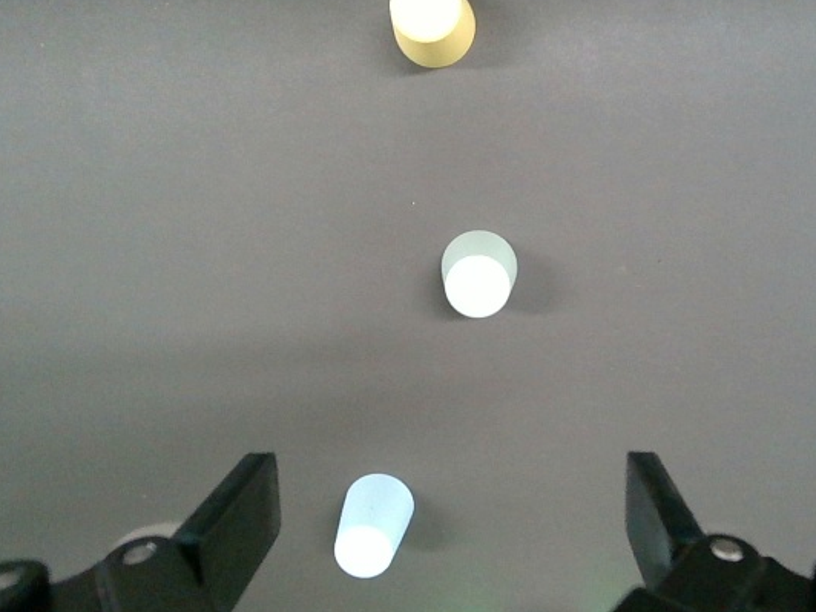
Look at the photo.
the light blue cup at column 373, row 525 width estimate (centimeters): 6.7
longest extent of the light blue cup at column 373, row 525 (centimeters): 10.7
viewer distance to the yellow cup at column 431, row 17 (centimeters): 47.4
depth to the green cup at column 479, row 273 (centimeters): 51.4
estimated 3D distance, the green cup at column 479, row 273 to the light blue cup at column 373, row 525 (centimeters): 27.5
